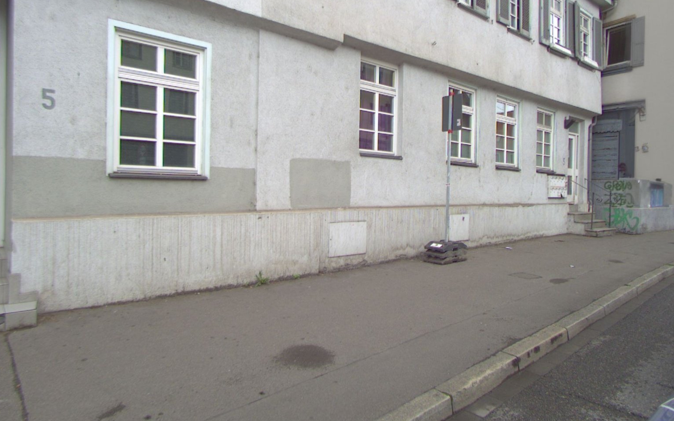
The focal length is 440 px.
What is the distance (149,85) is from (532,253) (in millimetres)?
7613

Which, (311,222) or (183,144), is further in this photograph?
(311,222)

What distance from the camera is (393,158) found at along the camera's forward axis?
308 inches

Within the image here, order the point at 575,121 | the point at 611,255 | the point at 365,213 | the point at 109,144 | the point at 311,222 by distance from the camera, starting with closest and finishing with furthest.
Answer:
the point at 109,144 → the point at 311,222 → the point at 365,213 → the point at 611,255 → the point at 575,121

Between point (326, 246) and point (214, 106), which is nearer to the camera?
point (214, 106)

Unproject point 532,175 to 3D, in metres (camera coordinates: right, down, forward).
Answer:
(5.04, -0.88, 11.35)

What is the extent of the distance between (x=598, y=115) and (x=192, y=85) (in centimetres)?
1323

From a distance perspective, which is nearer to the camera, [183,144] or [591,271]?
[183,144]

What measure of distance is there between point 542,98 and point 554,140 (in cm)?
144

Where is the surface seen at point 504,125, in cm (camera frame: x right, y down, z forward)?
(409, -200, 1065)

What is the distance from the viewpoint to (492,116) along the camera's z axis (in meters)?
10.0

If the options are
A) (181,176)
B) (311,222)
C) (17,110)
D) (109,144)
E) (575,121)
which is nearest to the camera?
(17,110)

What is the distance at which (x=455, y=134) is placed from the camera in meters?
9.30

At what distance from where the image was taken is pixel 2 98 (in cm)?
458

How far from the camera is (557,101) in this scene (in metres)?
12.0

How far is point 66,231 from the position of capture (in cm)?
439

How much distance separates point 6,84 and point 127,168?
1431 mm

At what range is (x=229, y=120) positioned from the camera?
225 inches

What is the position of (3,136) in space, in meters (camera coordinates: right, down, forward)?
(-3.61, -0.77, 4.58)

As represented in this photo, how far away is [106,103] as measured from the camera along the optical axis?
473 centimetres

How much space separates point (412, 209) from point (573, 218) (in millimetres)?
7185

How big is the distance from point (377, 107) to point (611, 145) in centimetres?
1045

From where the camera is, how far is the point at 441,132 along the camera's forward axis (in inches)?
345
